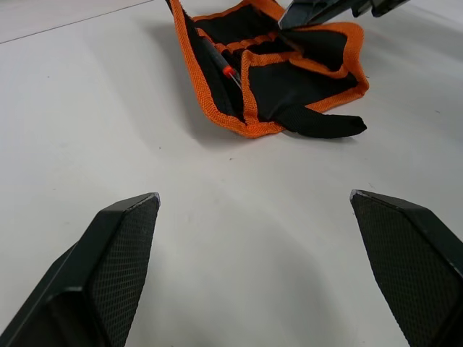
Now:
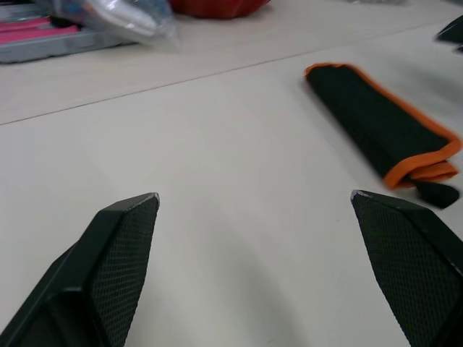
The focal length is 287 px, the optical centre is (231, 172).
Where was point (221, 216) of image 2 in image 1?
[77, 182]
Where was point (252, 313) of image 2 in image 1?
hidden
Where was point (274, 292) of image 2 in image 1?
hidden
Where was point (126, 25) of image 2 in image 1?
out of view
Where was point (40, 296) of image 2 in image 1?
on the gripper
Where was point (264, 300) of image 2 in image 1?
hidden
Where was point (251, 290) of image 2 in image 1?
hidden
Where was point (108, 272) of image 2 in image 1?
on the gripper
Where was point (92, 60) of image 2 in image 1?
out of view
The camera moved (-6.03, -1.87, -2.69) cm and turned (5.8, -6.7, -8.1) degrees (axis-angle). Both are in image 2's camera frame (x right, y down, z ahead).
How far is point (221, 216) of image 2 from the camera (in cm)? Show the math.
Match in image 1: (77, 182)
Lens distortion: small
With the camera's turn undone = (77, 182) rotated by (-5.8, 6.7, 8.1) degrees = (115, 191)
Shift in x = 115 - 221 = -106 px
Pixels from centre = 115 - 231 = -116 px
Depth = (focal length × move right - pixels from centre × move ahead) / shift = (287 × (-6.03) - (-116) × (-2.69)) / (-106) = (-1730.61 - 312.04) / (-106) = -2042.65 / (-106) = 19.3 cm
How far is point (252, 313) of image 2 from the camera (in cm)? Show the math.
Match in image 1: hidden, so can't triangulate
Depth by eye ≈ 15.2 cm
